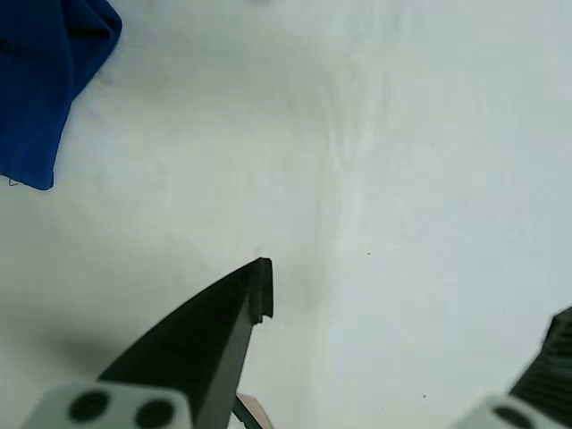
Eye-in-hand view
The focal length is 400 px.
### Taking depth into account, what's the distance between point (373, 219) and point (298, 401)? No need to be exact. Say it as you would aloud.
fourteen centimetres

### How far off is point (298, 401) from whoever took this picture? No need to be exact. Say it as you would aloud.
twenty-six centimetres

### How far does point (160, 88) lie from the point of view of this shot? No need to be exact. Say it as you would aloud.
eighteen centimetres

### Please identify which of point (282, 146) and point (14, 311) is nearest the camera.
point (282, 146)

